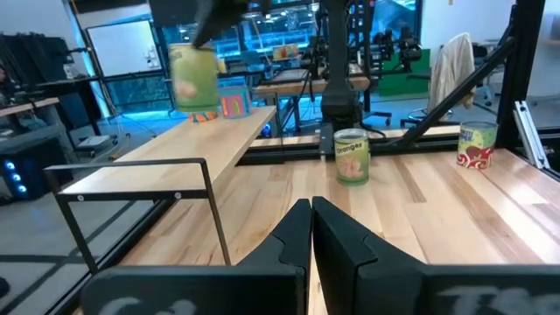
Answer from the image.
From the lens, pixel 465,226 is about 42 cm away.
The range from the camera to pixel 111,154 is 331 cm.
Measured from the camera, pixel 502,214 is 43 cm away.
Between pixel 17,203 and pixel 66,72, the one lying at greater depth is pixel 66,72.
